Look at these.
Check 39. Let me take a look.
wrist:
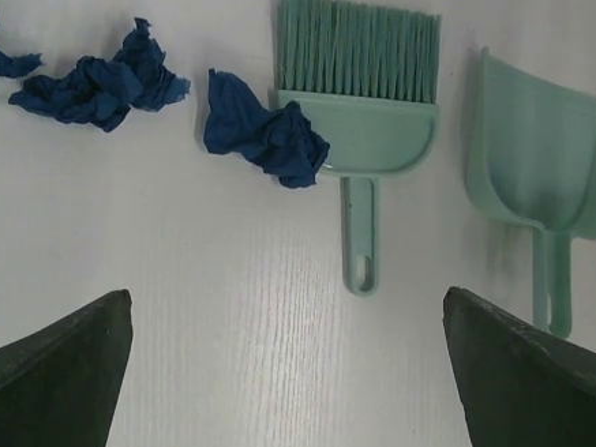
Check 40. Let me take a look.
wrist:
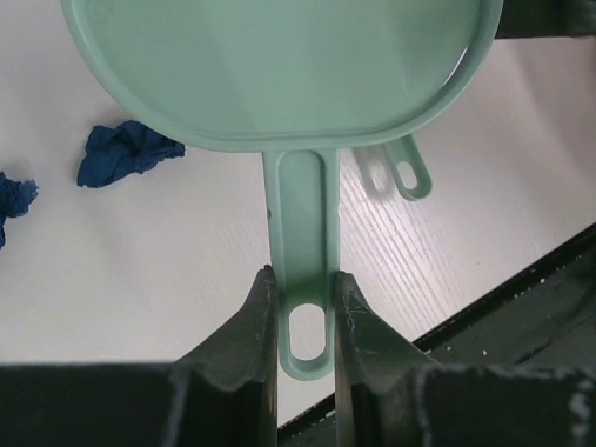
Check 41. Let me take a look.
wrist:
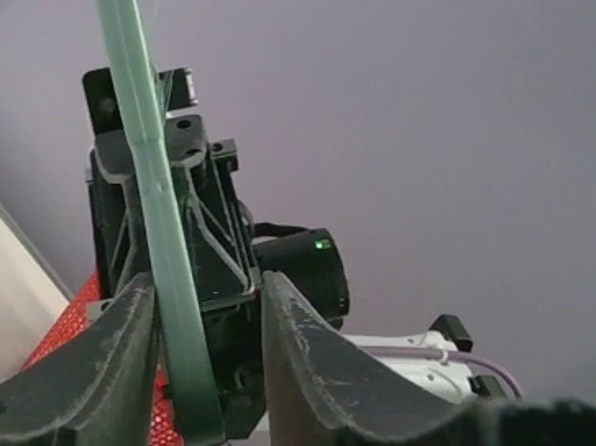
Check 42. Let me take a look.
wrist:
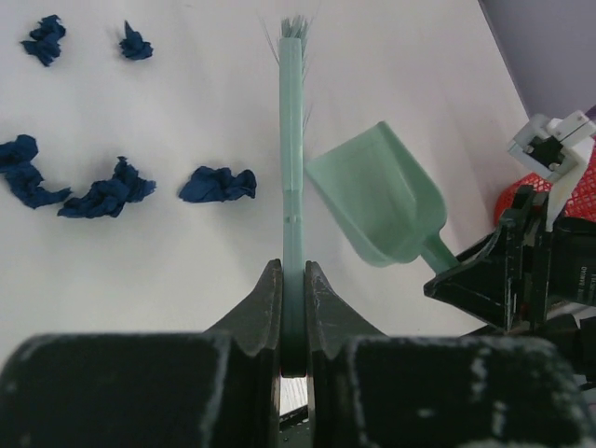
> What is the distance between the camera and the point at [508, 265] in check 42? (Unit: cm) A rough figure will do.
27
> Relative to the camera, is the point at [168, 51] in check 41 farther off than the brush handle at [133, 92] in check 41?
yep
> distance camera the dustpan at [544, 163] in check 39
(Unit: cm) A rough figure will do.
42
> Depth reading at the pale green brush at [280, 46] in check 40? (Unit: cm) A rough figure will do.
13
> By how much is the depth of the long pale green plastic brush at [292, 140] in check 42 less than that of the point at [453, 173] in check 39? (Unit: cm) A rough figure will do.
23
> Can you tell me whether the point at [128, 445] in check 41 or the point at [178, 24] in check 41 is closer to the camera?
point at [128, 445] in check 41
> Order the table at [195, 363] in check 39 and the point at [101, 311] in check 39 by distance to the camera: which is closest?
point at [101, 311] in check 39
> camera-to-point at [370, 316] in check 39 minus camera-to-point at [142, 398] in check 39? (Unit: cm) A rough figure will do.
6
